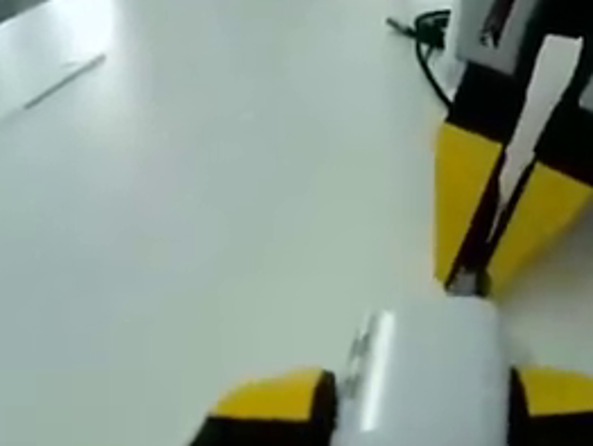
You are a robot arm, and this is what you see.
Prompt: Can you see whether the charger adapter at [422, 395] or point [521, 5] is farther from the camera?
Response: point [521, 5]

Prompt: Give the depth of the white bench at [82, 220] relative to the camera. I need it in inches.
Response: 8.5 in

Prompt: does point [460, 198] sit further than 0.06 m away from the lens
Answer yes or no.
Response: yes

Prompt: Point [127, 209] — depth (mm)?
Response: 218 mm

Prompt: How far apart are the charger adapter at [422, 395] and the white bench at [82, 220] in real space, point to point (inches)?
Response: 7.3 in

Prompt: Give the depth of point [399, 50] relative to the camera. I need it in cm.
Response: 33.6 cm

